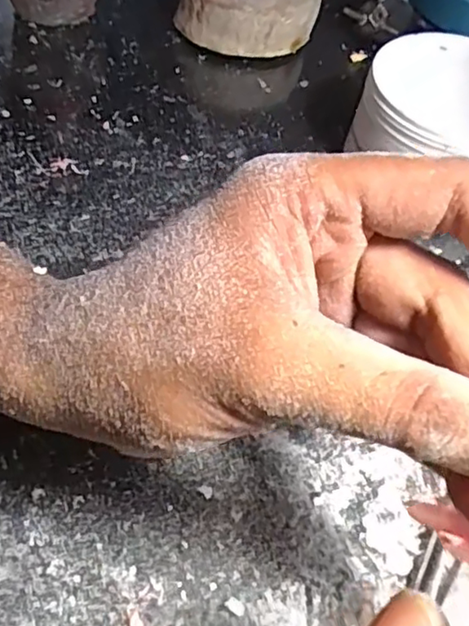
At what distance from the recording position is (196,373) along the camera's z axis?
147 millimetres

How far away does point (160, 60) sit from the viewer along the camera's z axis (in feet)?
1.298

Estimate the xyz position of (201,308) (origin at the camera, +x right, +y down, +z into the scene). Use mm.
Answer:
(-8, -1, 150)

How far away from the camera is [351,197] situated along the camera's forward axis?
6.14 inches

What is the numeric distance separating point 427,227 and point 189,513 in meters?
0.142

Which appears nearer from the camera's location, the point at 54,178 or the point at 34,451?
the point at 34,451

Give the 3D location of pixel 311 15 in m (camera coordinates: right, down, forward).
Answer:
(0.049, -0.191, 0.396)

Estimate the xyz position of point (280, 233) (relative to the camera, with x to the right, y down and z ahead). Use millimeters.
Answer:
(11, -20, 157)

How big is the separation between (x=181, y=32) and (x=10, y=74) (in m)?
0.118

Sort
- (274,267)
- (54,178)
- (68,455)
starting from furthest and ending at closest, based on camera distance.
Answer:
(54,178) > (68,455) > (274,267)

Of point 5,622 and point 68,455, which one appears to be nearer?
point 5,622

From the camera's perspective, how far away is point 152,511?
0.781 feet

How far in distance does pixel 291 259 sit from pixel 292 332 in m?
0.021

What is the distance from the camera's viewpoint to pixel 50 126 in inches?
13.48

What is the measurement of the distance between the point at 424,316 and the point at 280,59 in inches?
11.88

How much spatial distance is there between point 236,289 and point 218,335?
1.2 cm

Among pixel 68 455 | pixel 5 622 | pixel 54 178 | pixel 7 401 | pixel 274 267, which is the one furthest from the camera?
pixel 54 178

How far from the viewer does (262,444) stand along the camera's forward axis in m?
0.260

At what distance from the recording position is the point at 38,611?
0.701 ft

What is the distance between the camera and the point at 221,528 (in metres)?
0.239

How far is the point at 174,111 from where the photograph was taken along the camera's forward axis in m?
0.367

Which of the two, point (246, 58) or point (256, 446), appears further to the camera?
point (246, 58)
